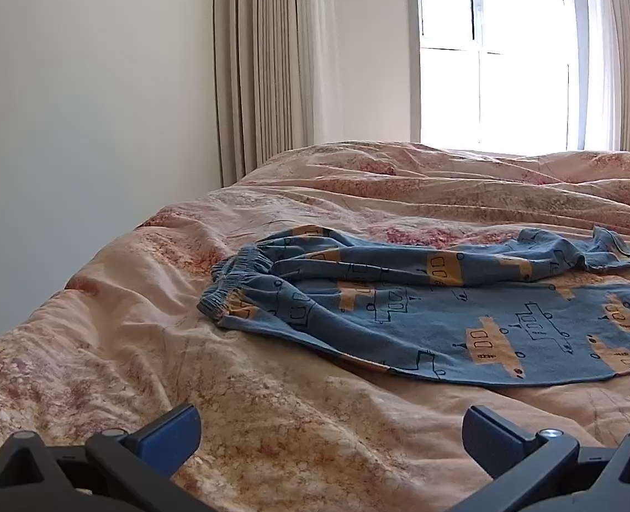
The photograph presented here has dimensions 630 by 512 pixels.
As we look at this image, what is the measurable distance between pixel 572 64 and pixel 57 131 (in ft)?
11.69

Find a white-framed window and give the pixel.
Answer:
(494, 58)

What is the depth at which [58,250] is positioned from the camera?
1.38 meters

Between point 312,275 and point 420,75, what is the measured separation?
97.95 inches

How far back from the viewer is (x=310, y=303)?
0.33 metres

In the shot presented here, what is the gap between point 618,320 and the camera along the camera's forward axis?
329 mm

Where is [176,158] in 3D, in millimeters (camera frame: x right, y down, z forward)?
(-790, -576, 2223)

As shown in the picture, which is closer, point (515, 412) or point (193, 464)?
point (193, 464)

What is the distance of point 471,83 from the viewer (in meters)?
2.99

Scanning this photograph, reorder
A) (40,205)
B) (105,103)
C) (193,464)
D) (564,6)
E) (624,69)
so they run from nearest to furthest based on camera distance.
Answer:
(193,464) < (40,205) < (105,103) < (624,69) < (564,6)

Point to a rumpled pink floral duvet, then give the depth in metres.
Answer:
[384, 192], 0.854 metres

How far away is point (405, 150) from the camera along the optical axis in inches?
48.90

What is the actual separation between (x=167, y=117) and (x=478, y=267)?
2099 mm

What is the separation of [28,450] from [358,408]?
19.7 centimetres

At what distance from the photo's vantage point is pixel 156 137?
6.565 ft

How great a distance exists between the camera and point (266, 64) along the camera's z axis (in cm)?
249.1

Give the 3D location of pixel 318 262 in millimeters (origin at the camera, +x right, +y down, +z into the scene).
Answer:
(3, 7, 418)

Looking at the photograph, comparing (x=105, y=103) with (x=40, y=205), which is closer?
(x=40, y=205)

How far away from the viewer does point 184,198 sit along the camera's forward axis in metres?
2.34
